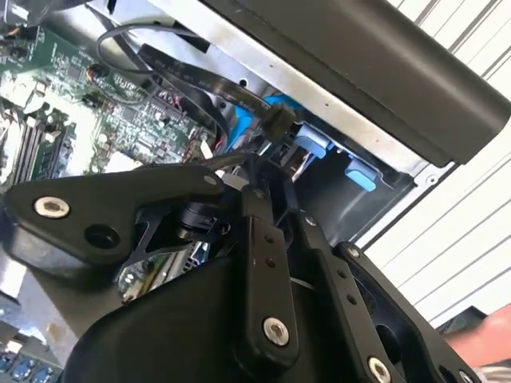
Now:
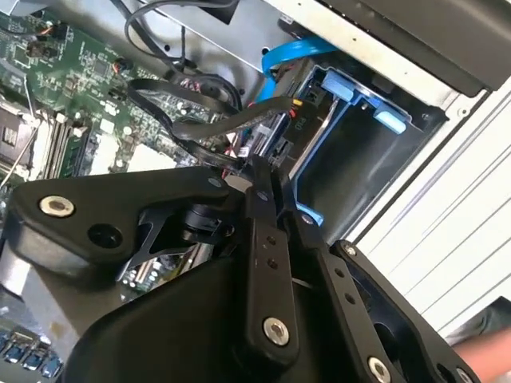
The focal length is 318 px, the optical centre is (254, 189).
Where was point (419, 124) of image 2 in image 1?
[390, 181]
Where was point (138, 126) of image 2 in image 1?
[114, 133]
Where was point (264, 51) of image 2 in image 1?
[242, 82]
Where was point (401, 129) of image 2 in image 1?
[371, 188]
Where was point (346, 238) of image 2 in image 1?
hidden
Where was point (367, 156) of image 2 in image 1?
[341, 193]
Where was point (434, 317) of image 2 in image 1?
hidden
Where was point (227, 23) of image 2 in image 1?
[204, 52]
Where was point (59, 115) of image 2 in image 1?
[30, 119]
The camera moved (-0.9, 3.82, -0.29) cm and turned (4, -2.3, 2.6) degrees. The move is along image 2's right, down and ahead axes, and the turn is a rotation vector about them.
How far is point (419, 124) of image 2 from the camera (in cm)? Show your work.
Same point in image 1: (390, 181)
Lens distortion: small
Corrected for the turn = (390, 181) rotated by (-4, 2.3, -2.6) degrees = (405, 197)
Disparity in y = 197 - 124 = 73 px
Pixels from centre = 197 - 189 = 8 px
Depth = (focal length * move down - pixels from centre * move ahead) / disparity = (318 * 3.82 - 8 * (-0.29)) / 73 = (1214.76 - (-2.32)) / 73 = 1217.08 / 73 = 16.7 cm
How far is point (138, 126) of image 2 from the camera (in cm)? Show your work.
Same point in image 1: (114, 133)
Lens distortion: small
Corrected for the turn = (114, 133) rotated by (-4, 2.3, -2.6) degrees = (128, 162)
Disparity in y = 162 - 126 = 36 px
Pixels from centre = 162 - 189 = -27 px
Depth = (focal length * move down - pixels from centre * move ahead) / disparity = (318 * 3.82 - (-27) * (-0.29)) / 36 = (1214.76 - 7.83) / 36 = 1206.93 / 36 = 33.5 cm
